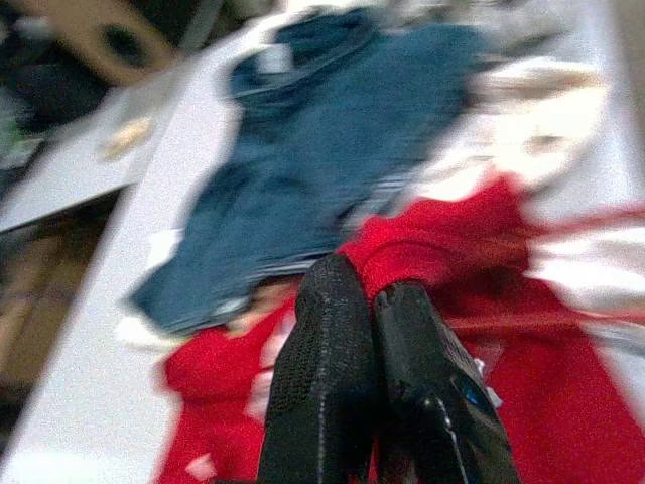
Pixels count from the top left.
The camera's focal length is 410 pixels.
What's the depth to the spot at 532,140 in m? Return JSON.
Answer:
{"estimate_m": 0.286}
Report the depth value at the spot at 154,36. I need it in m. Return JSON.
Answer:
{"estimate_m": 0.843}
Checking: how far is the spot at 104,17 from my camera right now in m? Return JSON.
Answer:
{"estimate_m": 0.829}
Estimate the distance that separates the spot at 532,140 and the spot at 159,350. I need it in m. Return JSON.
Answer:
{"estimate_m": 0.430}
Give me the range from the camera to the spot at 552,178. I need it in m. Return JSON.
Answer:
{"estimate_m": 0.300}
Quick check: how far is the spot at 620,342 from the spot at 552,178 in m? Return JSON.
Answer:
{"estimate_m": 0.125}
